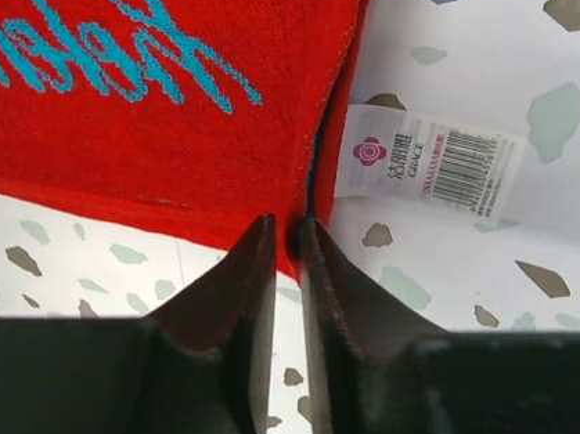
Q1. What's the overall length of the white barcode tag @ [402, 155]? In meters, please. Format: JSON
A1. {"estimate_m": 0.048}

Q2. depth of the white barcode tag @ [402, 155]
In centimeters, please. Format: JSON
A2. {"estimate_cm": 15.6}

